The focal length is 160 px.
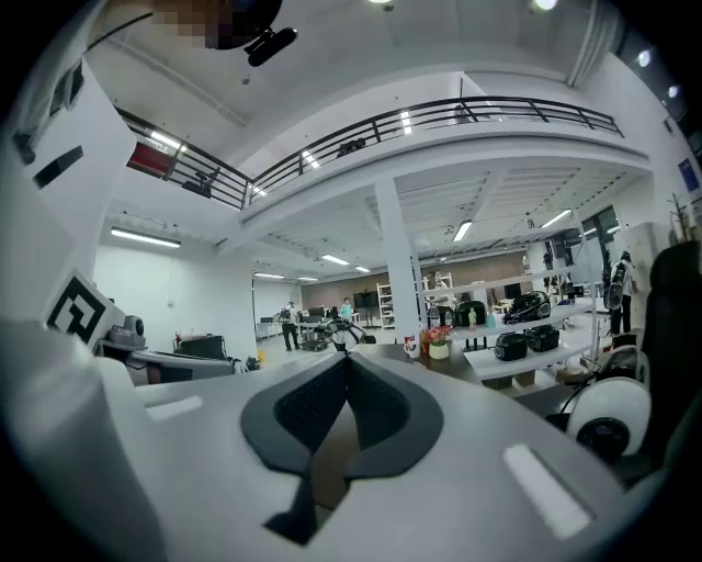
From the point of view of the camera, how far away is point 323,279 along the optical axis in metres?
5.365

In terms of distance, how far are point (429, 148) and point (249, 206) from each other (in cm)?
240.1

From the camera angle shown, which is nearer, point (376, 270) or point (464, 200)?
point (464, 200)

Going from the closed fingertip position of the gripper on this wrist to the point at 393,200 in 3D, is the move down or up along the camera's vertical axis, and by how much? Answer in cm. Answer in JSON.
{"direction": "up", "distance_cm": 78.8}

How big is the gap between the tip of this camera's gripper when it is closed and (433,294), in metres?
1.409

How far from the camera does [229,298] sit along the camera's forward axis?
311.9 cm

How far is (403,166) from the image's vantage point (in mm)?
1381

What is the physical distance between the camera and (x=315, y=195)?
1.743 metres

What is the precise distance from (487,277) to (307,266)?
18.617ft

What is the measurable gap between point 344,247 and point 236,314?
9.807 feet

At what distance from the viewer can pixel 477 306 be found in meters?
1.371

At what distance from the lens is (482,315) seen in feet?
4.433

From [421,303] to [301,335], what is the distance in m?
4.696

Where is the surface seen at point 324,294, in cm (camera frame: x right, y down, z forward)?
(-90.4, 53.1, 538.4)

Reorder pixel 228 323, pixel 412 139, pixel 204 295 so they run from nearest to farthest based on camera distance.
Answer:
pixel 412 139, pixel 204 295, pixel 228 323

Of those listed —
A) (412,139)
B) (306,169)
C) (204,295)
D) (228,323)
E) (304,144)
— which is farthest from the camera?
(304,144)

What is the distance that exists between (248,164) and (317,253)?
128.52 inches

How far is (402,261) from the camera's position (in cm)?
139.4

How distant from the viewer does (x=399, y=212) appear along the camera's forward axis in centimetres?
142.0

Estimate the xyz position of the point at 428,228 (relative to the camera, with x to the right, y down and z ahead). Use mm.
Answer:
(1617, -1049, 3239)

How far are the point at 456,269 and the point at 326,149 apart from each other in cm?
476.9

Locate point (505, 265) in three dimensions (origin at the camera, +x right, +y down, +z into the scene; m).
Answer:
(4.788, -0.421, 4.076)

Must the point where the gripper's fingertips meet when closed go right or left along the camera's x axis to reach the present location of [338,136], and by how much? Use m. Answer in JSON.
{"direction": "left", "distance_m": 0.185}

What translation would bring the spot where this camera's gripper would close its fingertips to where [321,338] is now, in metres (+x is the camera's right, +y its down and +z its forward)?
(-0.854, 1.691, 4.509)

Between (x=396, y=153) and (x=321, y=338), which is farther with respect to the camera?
(x=321, y=338)

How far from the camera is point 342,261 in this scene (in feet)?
13.199
